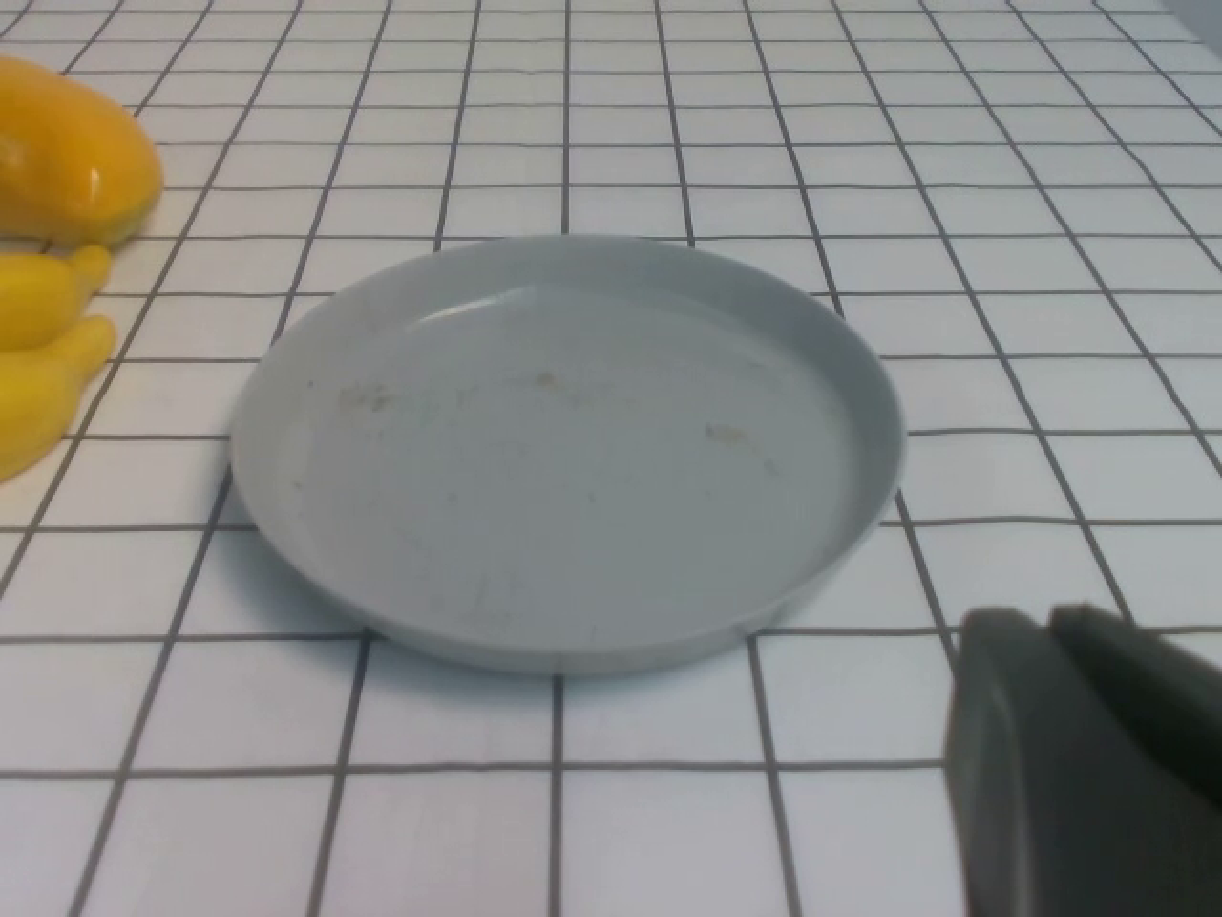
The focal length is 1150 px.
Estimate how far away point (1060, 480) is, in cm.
35.1
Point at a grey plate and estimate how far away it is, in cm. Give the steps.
Location: (571, 438)
Opposite edges: (231, 456), (904, 456)
Apparent size = 904 - 231 = 673 px
True size ≈ 19.0 cm
Distance = focal length * true size / apparent size = 1150 * 19.0 / 673 = 32.5 cm
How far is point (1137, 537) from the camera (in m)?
0.33
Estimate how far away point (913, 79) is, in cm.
57.7
